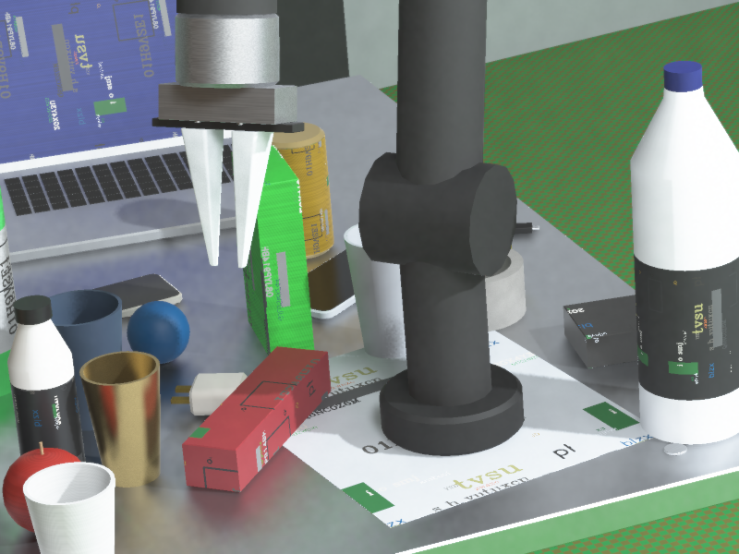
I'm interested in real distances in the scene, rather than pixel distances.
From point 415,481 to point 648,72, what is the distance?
10.425 ft

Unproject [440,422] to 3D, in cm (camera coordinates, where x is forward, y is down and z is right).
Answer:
(217.8, 11.9, 5.8)

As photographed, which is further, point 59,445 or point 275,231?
point 275,231

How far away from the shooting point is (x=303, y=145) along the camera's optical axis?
2556mm

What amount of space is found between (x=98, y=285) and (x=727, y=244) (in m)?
0.717

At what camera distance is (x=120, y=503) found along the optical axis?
2.159 metres

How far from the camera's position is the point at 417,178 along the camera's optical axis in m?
2.131

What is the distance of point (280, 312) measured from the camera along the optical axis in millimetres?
2374

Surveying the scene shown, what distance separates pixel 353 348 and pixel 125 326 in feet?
0.755

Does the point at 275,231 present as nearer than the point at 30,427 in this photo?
No

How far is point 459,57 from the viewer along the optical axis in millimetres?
2106

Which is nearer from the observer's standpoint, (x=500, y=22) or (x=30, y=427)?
(x=30, y=427)

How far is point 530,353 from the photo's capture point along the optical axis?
2364 mm

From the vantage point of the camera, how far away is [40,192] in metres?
2.793

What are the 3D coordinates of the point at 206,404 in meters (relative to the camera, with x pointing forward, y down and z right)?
(2.286, 0.110, -0.140)

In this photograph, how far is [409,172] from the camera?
2136 millimetres

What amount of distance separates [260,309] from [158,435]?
0.822 ft
